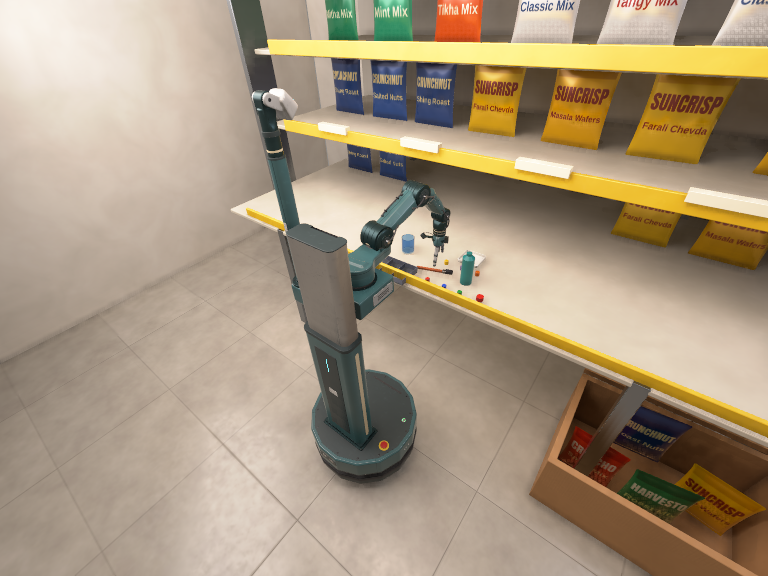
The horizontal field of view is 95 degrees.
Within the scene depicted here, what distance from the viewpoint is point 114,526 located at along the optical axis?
1.616 meters

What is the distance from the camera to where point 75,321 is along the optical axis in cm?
268.2

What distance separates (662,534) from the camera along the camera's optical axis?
1.248 meters

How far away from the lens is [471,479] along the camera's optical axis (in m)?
1.711

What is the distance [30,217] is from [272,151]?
93.36 inches

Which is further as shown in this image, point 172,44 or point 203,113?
point 203,113

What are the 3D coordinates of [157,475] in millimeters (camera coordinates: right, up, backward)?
(-1157, -958, -1787)

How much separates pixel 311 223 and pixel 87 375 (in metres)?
1.799

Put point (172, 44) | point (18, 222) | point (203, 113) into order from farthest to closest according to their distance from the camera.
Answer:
point (203, 113)
point (172, 44)
point (18, 222)

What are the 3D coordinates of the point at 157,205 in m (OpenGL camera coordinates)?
(-1.841, 0.671, -2.845)

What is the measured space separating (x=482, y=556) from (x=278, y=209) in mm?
2185

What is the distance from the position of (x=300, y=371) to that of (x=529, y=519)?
146.6 centimetres

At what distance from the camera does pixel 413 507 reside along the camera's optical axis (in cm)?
162.7

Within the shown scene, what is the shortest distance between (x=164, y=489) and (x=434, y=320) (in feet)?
6.059

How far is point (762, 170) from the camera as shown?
1414 mm

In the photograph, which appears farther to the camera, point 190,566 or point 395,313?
point 395,313

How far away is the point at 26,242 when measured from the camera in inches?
90.57

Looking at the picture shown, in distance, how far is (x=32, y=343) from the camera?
2520mm

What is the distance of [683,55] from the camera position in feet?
3.409

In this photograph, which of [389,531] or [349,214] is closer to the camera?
[389,531]

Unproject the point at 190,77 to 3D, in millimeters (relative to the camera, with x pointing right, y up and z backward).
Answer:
(-1495, 1627, -2704)

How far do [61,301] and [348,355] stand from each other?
261.7 cm

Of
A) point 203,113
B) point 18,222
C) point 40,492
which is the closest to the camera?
point 40,492
